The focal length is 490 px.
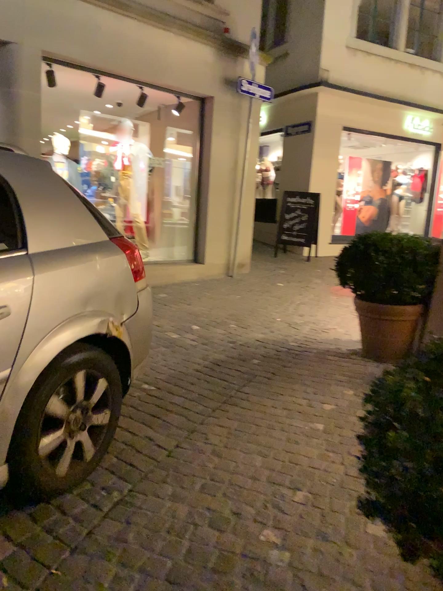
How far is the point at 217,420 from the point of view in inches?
110

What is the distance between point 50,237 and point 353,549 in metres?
1.64

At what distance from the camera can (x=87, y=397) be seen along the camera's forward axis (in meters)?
2.12

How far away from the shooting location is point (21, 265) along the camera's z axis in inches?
68.9

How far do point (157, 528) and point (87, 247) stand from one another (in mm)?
1156

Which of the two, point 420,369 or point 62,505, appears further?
point 62,505

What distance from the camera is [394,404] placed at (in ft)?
3.12

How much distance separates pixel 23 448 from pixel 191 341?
249 cm

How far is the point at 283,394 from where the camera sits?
317cm

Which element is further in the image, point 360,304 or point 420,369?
point 360,304

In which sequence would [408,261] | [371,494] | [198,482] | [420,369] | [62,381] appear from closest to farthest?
[371,494]
[420,369]
[62,381]
[198,482]
[408,261]

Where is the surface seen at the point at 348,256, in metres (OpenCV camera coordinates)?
(0.99, -0.25, 3.77)

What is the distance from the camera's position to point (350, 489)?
2.13 m

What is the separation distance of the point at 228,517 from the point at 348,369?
193 cm

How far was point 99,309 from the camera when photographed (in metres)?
2.09

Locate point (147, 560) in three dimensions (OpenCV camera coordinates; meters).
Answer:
(-0.25, 0.94, 1.70)

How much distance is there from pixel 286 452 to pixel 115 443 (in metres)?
0.86

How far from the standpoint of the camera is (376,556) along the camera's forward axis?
1.76 m

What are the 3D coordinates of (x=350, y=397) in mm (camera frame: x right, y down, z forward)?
(836, 694, 3145)

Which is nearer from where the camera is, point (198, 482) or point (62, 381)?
point (62, 381)

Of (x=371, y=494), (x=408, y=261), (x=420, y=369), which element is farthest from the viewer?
(x=408, y=261)

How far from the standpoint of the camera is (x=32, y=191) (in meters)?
1.87

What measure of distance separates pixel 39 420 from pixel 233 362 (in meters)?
2.08
